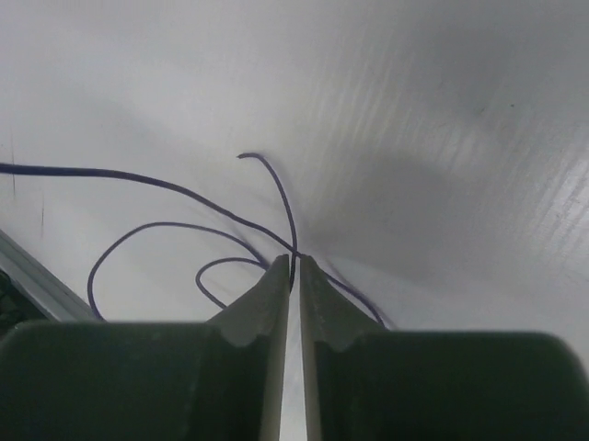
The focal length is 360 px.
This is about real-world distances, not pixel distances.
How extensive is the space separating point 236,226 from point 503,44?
0.128 meters

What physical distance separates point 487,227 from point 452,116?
0.040 meters

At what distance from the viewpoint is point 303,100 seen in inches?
5.73

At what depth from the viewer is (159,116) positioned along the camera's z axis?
0.184 metres

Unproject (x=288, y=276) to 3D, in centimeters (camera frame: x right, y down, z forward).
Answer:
(-0.4, 2.2, 13.9)

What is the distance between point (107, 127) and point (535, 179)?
209 mm

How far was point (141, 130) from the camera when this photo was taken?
0.192 meters

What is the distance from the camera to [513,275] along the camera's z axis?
0.124 metres

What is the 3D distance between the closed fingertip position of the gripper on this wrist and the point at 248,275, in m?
0.041

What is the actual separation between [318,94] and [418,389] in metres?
0.128

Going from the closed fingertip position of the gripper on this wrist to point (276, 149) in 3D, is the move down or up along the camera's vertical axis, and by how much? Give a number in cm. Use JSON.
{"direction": "up", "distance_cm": 4.8}

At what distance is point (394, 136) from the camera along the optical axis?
0.434 feet

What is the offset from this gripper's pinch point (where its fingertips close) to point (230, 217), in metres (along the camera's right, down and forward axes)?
(-0.032, -0.018, 0.028)

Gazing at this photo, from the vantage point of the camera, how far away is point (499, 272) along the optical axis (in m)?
0.126

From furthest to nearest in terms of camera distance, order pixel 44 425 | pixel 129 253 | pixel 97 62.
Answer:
pixel 129 253, pixel 97 62, pixel 44 425

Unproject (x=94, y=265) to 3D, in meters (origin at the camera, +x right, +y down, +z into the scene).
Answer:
(-0.141, 0.033, 0.244)

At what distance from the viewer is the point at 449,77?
0.120 meters

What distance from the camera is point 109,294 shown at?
243 millimetres

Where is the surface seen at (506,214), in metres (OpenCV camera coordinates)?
(0.069, -0.001, 0.121)

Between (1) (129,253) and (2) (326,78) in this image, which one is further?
(1) (129,253)

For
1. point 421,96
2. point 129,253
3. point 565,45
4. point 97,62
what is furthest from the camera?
point 129,253

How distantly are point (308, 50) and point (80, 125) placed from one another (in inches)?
6.12

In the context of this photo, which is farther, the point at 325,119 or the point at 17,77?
the point at 17,77

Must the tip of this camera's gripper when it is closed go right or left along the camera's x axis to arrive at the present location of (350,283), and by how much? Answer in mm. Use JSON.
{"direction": "right", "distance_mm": 23}

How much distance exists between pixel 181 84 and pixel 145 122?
1.29 inches

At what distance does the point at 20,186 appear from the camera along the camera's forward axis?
26.8 cm

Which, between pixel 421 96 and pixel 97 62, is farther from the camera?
pixel 97 62
